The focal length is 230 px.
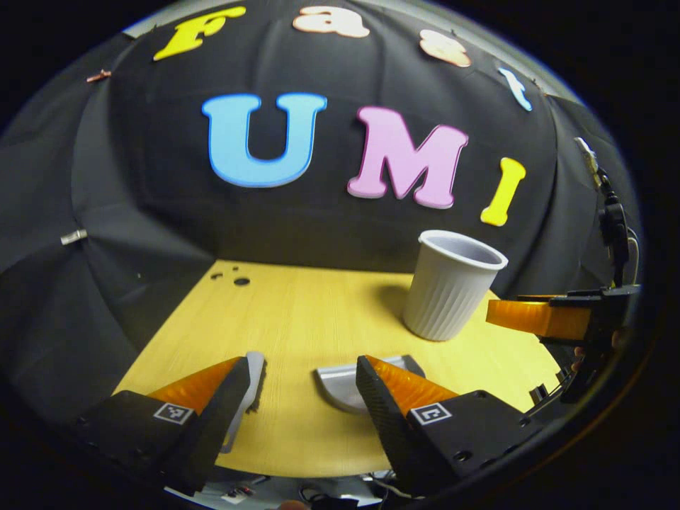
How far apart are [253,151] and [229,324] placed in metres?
0.52

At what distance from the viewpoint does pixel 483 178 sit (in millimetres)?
598

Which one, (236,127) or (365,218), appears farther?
(365,218)

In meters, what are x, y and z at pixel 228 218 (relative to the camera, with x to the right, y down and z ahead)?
(-0.333, -0.128, 0.617)

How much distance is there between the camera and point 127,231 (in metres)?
0.43

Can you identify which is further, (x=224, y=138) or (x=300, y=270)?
(x=300, y=270)

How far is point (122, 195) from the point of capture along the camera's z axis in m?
0.41

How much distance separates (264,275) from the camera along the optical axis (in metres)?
0.75

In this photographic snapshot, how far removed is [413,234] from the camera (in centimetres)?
70.8

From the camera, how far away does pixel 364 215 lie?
0.67m

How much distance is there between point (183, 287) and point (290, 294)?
38.2 centimetres

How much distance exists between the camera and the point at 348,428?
279mm

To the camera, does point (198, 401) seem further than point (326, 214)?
No

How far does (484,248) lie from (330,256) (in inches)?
18.84

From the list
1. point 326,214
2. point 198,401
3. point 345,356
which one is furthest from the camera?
point 326,214

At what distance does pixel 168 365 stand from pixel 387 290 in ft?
2.21

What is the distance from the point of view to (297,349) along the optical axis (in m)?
0.46

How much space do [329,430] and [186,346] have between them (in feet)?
1.21

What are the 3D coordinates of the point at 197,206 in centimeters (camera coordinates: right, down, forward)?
(-42.3, -17.1, 56.9)

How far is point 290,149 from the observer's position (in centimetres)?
52.1

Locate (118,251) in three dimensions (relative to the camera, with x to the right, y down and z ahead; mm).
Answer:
(-596, -17, 397)

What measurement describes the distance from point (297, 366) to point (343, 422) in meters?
0.17

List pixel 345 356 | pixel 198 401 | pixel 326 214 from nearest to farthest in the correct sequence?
pixel 198 401, pixel 345 356, pixel 326 214
